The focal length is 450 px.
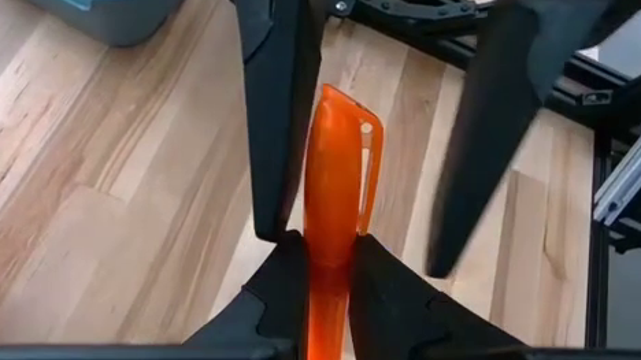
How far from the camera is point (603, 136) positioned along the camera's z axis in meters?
0.49

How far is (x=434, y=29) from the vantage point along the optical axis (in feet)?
1.46

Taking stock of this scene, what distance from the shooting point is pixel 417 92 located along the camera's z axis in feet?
1.46

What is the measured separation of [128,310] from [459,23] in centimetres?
38.5

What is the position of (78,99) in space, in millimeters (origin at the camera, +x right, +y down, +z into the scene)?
(-195, -65, 344)

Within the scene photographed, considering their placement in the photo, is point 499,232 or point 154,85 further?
point 499,232

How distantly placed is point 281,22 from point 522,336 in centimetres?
38.4

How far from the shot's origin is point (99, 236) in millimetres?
313

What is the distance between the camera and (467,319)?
66 mm

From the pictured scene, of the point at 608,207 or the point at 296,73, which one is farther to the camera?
the point at 608,207

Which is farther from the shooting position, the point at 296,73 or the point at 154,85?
the point at 154,85

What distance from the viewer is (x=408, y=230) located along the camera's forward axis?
15.31 inches

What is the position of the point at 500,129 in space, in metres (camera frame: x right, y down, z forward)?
(0.032, -0.009, 0.082)

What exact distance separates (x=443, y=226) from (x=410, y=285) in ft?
0.04

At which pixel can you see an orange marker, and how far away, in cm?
(334, 177), 9.4 cm

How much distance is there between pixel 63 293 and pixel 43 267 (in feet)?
0.08

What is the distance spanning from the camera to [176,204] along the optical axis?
338 millimetres

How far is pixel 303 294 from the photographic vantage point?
2.89 inches
